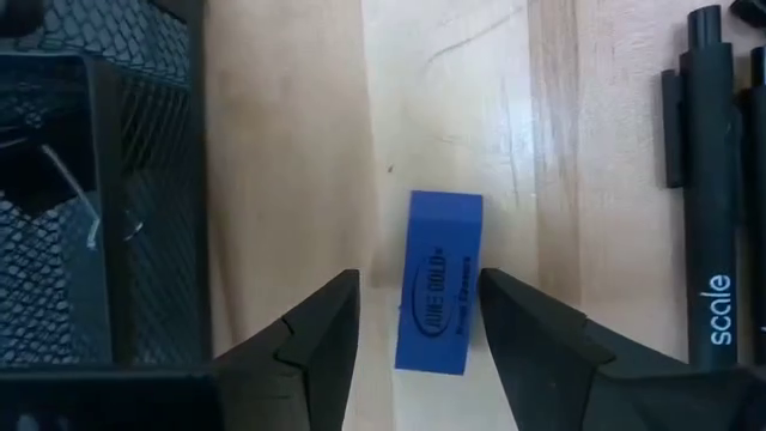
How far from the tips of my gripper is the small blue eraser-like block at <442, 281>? 0.9 centimetres
